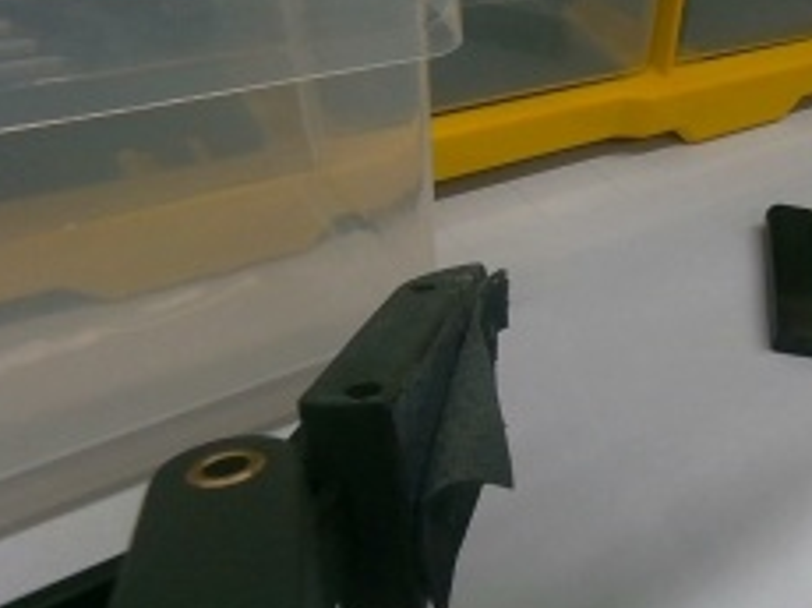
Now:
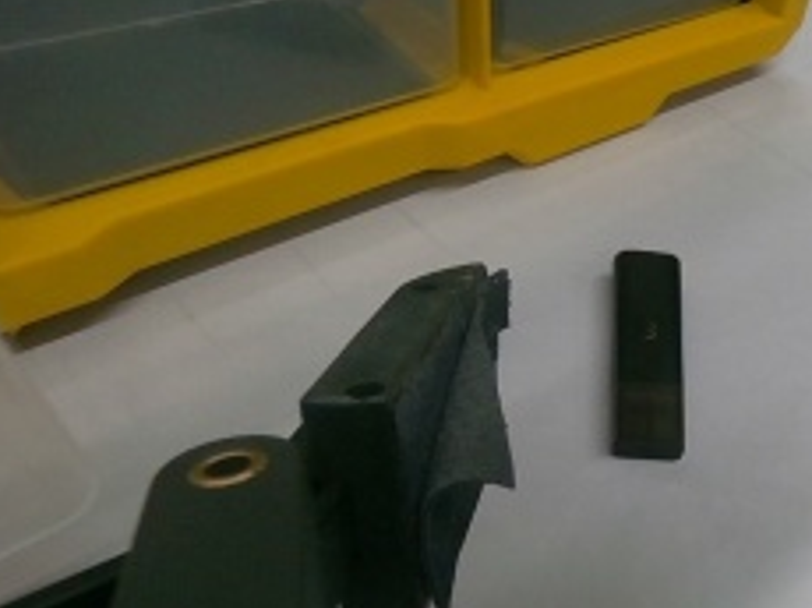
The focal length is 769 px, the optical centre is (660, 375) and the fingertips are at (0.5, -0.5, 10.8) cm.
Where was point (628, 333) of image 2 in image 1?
[782, 264]
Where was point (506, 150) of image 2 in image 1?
[676, 126]
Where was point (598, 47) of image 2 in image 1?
[751, 52]
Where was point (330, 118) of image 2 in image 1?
[549, 87]
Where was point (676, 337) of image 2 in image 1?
out of view
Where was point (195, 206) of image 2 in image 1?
[454, 142]
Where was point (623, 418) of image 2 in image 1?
[780, 322]
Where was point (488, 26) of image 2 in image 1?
[678, 25]
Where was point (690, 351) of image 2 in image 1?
out of view
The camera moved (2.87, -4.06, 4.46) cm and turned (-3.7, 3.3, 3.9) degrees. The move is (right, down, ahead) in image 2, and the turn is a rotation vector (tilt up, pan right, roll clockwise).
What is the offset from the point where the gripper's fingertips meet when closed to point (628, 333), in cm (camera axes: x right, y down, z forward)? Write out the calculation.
In image 1: (782, 264)
Lens distortion: small
Without the rotation = (782, 264) rotated by (3.7, -3.3, -3.9) degrees = (729, 207)
Shift in y = 207 - 333 = -126 px
Pixels from centre = 207 - 375 = -168 px
Depth = (focal length * move down - pixels from centre * move ahead) / shift = (769 * (-4.06) - (-168) * 4.46) / (-126) = (-3122.14 - (-749.28)) / (-126) = -2372.86 / (-126) = 18.8 cm
Right of the camera = (x - centre x) * depth / focal length = (628 - 660) * 18.8 / 769 = -0.8 cm
Down from the camera = (y - centre y) * depth / focal length = (333 - 375) * 18.8 / 769 = -1.0 cm
From the fingertips = (right, down, depth) - fingertips = (-0.8, -1.0, 18.8) - (0.5, -0.5, 10.8) = (-1.3, -0.5, 8.0) cm
If I closed now, would that point be between the fingertips? no
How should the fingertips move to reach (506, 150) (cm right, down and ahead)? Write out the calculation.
In image 1: (676, 126)
Lens distortion: small
Without the rotation = (676, 126) rotated by (3.7, -3.3, -3.9) degrees = (612, 71)
Shift in x = 612 - 506 = 106 px
Pixels from centre = 612 - 660 = -48 px
Depth = (focal length * move right - pixels from centre * move ahead) / shift = (769 * 2.87 - (-48) * 4.46) / 106 = (2207.03 - (-214.08)) / 106 = 2421.11 / 106 = 22.8 cm
Right of the camera = (x - centre x) * depth / focal length = (506 - 660) * 22.8 / 769 = -4.6 cm
Down from the camera = (y - centre y) * depth / focal length = (150 - 375) * 22.8 / 769 = -6.7 cm
From the fingertips = (right, down, depth) - fingertips = (-4.6, -6.7, 22.8) - (0.5, -0.5, 10.8) = (-5.1, -6.2, 12.0) cm
If I closed now, would that point be between the fingertips? no
